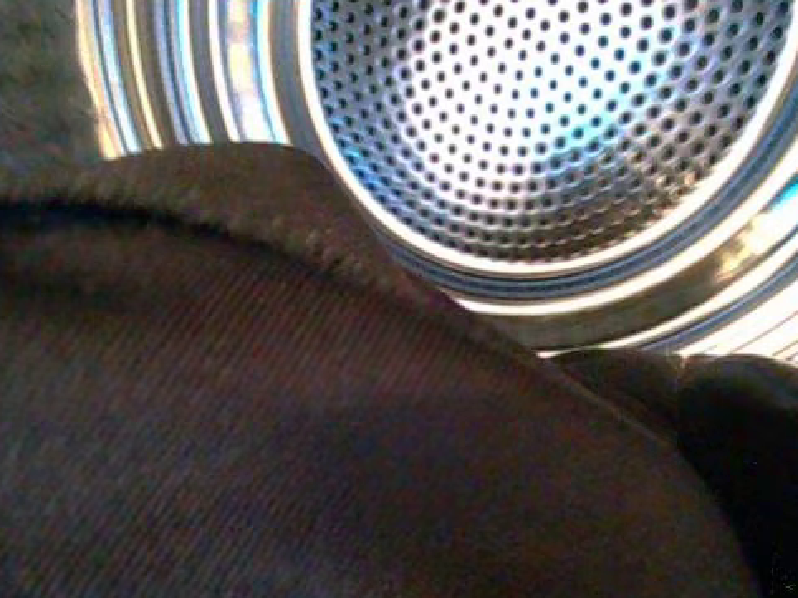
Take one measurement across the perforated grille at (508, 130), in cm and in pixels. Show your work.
Actual size ≈ 27.2 cm
Edges: (331, 130), (742, 130)
Apparent size = 742 - 331 = 411 px
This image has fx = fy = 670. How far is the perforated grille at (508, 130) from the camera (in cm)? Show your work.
Depth = focal length * actual size / apparent size = 670 * 27.2 / 411 = 44.3 cm
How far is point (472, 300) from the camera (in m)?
0.493
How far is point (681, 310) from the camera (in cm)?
43.1
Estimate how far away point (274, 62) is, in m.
0.473
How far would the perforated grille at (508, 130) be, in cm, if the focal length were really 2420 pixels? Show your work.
Depth = focal length * actual size / apparent size = 2420 * 27.2 / 411 = 160.2 cm
